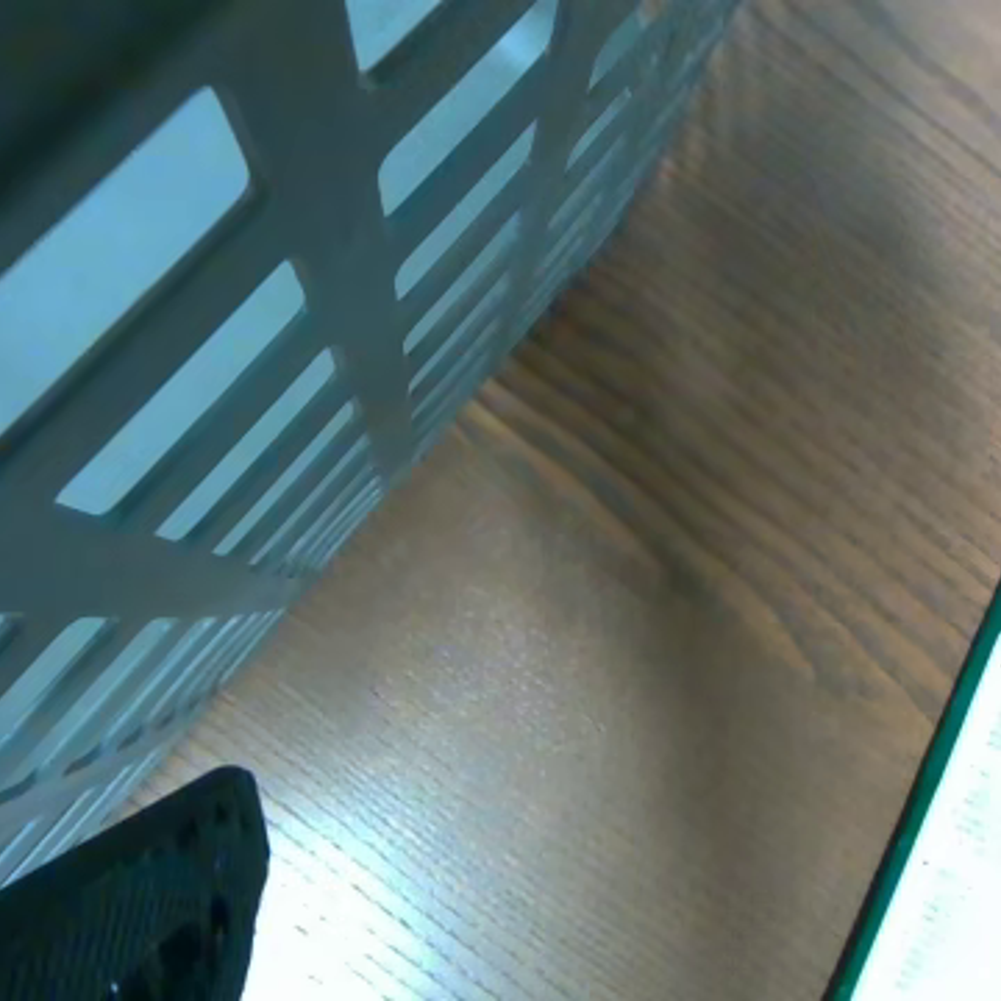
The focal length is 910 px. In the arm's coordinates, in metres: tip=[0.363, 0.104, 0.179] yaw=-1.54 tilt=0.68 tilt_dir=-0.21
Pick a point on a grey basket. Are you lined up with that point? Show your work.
Grey basket: at (62, 532)
Spot straight below the gripper: (519, 733)
Offset right in the image ≈ -0.049 m
Offset up in the image ≈ 0.025 m
Image right, in the arm's axes = (cos(yaw), sin(yaw)) = (cos(-1.54), sin(-1.54)) = (0.031, -1.000)
Image up, in the arm's axes = (-sin(yaw), cos(yaw)) = (1.000, 0.031)
Move = offset right × image right + offset up × image up = -0.049 × (0.031, -1.000) + 0.025 × (1.000, 0.031) = (0.023, 0.050) m
Goal = tip + move = (0.363, 0.104) + (0.023, 0.050) = (0.386, 0.154) m
Distance to move = √(0.023² + 0.050²) = 0.055 m
Lined up (within 0.02 m)? 0.055 ≥ 0.02, so no
